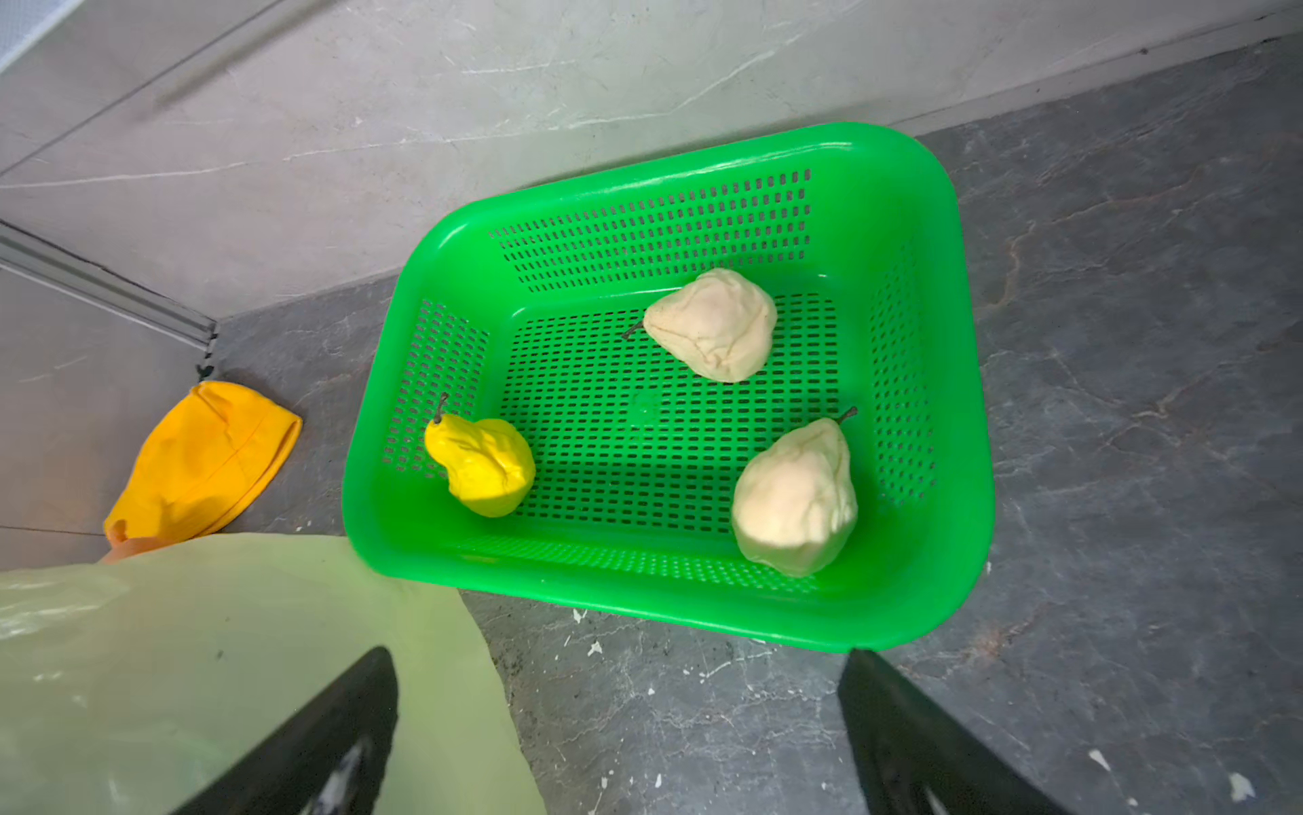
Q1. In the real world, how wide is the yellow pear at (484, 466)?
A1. 84 millimeters

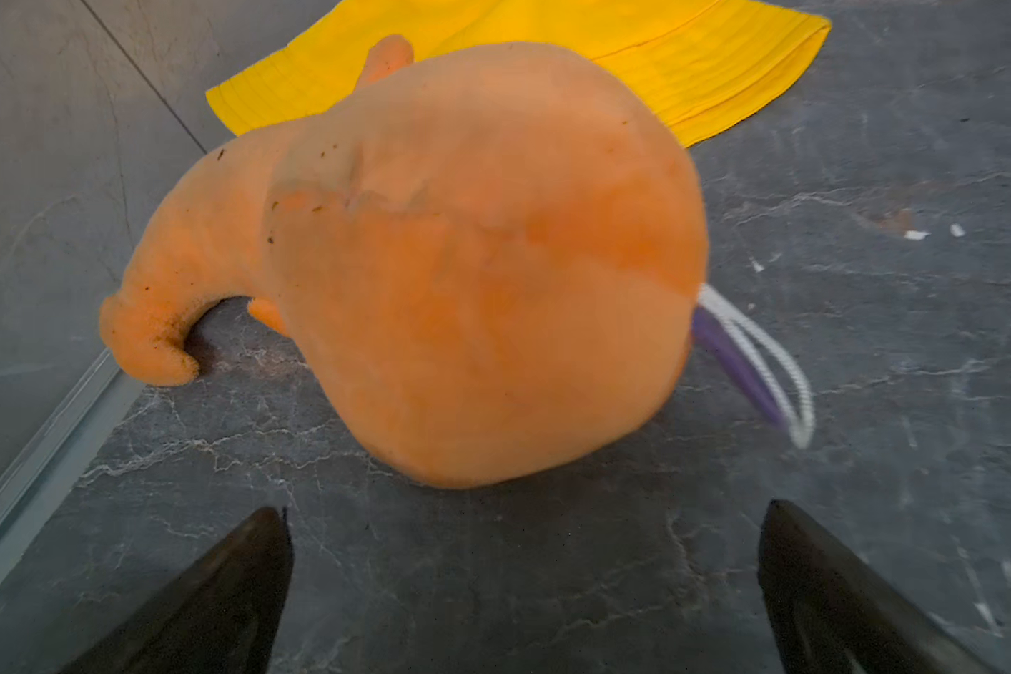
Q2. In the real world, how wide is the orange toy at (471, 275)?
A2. 97 millimeters

